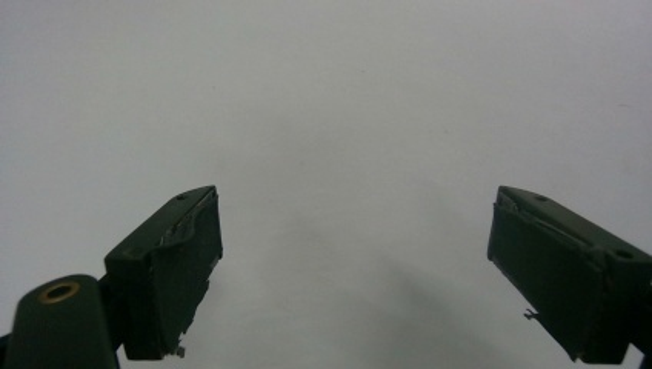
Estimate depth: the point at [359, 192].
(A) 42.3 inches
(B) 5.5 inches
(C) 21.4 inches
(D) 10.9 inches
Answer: B
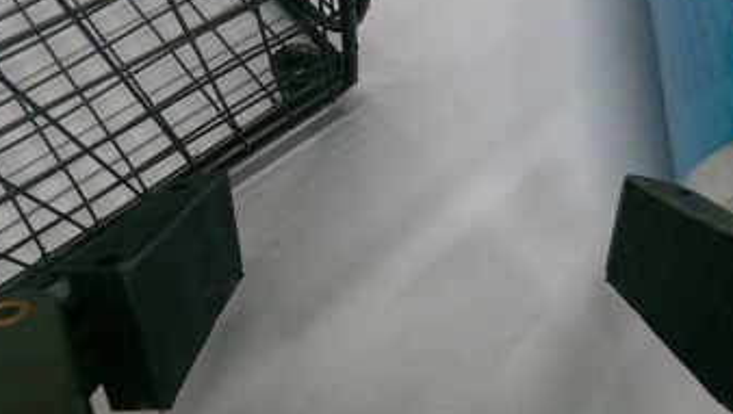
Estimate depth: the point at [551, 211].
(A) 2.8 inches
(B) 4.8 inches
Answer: B
